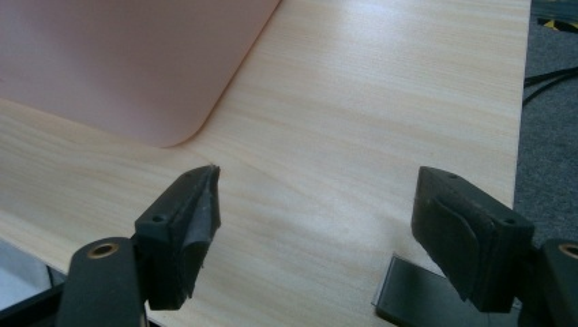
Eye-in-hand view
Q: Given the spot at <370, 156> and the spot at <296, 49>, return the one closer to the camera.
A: spot at <370, 156>
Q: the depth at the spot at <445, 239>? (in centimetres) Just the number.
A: 8.3
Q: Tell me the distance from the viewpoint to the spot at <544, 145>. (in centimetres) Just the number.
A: 76.1
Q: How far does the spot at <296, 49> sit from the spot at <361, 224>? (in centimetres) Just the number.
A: 11.7
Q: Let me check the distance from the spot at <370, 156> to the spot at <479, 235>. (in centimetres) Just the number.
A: 8.3
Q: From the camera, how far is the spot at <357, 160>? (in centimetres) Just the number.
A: 15.0
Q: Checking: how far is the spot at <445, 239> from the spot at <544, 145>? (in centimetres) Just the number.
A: 92.0
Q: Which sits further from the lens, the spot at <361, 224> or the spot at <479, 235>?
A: spot at <361, 224>
